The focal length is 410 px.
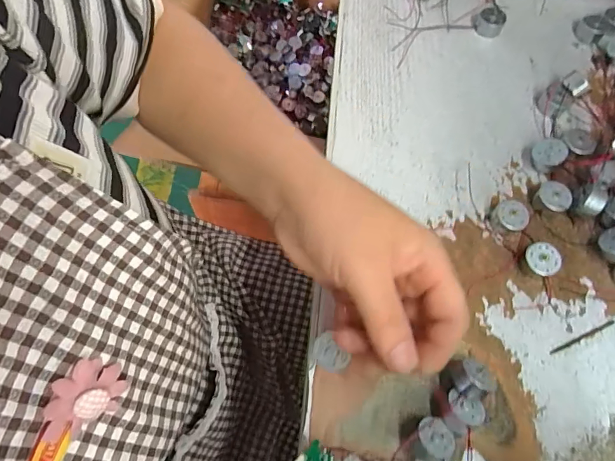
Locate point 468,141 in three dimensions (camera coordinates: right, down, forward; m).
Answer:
(0.131, -0.072, 0.330)

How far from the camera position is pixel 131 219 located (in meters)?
0.198

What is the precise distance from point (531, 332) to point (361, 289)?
15.7cm

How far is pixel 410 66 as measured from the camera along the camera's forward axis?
356 millimetres

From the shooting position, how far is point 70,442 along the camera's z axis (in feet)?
0.611

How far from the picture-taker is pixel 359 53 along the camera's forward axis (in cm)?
36.0

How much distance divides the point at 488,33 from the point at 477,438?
1.089 ft

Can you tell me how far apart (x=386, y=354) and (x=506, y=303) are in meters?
0.133

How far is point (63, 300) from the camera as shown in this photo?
0.176 metres

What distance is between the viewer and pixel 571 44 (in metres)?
0.368

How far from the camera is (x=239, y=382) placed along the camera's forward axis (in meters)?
0.399

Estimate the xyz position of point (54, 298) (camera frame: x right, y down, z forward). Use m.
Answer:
(-0.108, 0.029, 0.174)

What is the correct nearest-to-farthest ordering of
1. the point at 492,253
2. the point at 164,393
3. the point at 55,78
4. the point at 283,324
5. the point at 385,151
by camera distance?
the point at 55,78 < the point at 164,393 < the point at 492,253 < the point at 385,151 < the point at 283,324

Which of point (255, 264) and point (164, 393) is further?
point (255, 264)

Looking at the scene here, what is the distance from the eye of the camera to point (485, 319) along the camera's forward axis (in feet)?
0.914

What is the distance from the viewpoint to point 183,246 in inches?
9.23

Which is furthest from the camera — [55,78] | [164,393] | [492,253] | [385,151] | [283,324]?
[283,324]

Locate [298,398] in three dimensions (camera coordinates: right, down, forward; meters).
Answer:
(-0.010, 0.185, 0.450)

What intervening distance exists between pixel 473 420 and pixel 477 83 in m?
0.268

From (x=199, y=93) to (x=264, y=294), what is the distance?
0.788ft

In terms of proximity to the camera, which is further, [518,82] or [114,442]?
[518,82]

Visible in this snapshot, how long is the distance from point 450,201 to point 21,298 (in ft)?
0.887

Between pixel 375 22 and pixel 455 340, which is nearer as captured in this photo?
pixel 455 340
